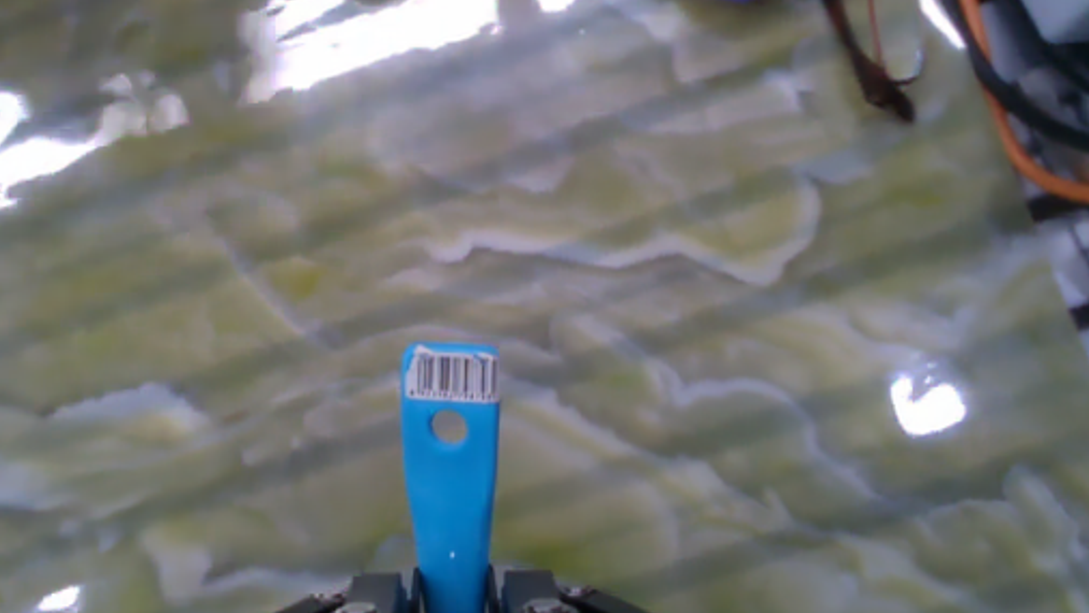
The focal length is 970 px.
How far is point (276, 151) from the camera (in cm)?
36.9
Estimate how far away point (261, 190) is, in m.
0.368
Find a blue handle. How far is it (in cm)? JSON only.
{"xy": [448, 368], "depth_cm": 16.0}
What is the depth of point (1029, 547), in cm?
32.8
